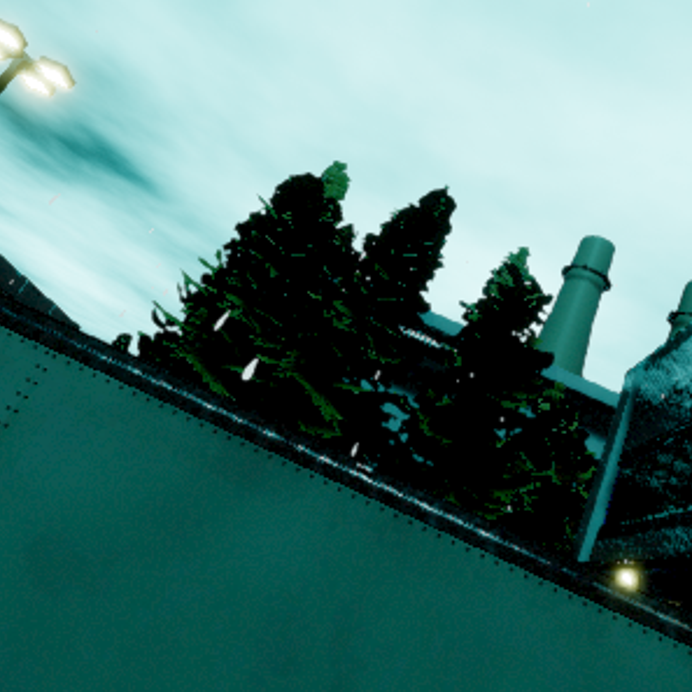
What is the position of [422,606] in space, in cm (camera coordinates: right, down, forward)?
(56, 169, 533)

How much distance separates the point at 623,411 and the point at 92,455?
15333 mm

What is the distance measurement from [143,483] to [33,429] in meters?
0.87

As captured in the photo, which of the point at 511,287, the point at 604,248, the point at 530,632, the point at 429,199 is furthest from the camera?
the point at 604,248

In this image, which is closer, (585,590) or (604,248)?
(585,590)

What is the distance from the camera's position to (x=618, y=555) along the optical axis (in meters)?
15.3

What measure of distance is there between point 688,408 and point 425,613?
1083 cm

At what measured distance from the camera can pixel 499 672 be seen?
17.1ft

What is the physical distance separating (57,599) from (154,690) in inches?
33.8

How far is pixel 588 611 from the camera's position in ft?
17.3

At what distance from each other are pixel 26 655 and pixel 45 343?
2014 mm

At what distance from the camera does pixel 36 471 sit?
5.65 metres

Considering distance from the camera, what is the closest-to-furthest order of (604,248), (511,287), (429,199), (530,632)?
(530,632) < (429,199) < (511,287) < (604,248)

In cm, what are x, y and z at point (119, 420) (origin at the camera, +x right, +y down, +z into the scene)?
(-155, 46, 573)

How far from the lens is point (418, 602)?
210 inches

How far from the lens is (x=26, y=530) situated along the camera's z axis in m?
5.55

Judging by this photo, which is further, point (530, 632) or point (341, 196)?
point (341, 196)

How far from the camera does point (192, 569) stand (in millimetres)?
5449

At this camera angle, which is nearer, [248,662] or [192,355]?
[248,662]

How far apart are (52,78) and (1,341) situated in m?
14.2

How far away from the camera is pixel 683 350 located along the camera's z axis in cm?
1584

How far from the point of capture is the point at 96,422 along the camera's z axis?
573 cm

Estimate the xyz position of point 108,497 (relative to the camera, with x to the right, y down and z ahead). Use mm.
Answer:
(-1558, 958, 5589)
